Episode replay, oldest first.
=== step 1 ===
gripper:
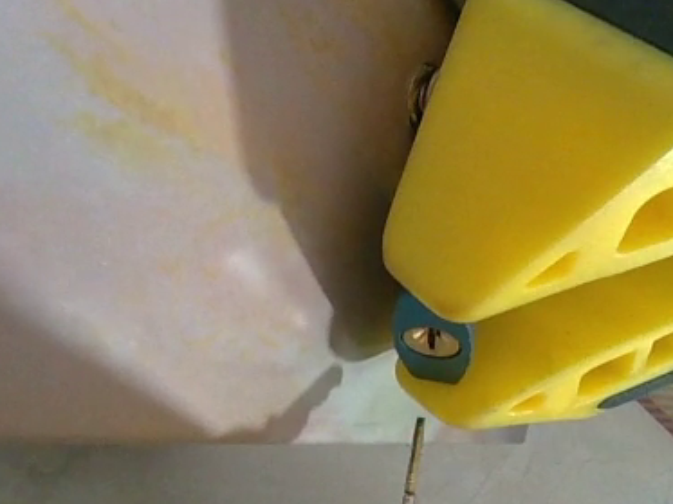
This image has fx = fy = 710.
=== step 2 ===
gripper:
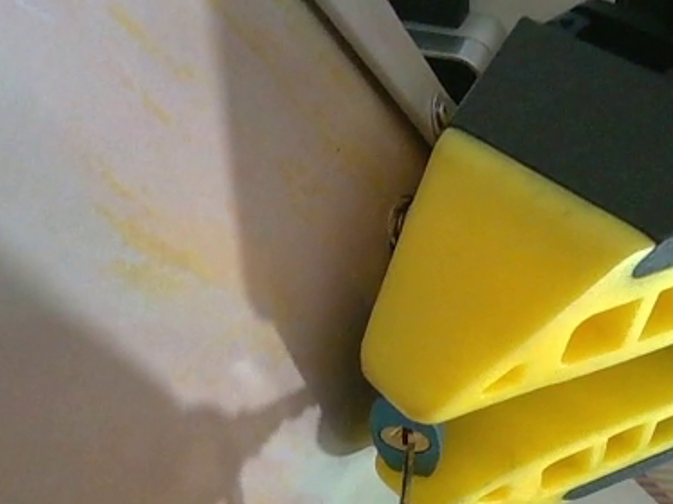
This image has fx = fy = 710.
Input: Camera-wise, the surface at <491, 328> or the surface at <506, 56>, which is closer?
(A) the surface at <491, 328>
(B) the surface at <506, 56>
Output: A
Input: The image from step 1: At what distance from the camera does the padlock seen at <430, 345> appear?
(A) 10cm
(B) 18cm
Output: A
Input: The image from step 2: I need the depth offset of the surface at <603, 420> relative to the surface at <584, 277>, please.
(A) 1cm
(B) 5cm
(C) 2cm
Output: C
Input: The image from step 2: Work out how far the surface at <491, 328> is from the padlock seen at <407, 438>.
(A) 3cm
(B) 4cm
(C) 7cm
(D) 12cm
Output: A
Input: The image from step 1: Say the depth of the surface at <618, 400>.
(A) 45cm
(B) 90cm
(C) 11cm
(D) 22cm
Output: C
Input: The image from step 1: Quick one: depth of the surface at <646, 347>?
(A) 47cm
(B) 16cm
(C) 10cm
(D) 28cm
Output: C
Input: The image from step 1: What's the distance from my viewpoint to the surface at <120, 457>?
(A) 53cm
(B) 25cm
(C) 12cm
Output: B
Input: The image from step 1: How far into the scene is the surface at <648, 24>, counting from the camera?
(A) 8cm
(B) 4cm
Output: A
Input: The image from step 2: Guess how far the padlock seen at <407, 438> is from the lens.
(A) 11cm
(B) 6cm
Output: A
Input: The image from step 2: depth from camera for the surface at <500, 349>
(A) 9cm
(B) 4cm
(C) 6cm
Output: A
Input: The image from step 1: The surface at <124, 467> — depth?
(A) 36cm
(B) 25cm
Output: B
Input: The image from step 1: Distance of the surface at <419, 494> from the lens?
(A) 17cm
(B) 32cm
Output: B
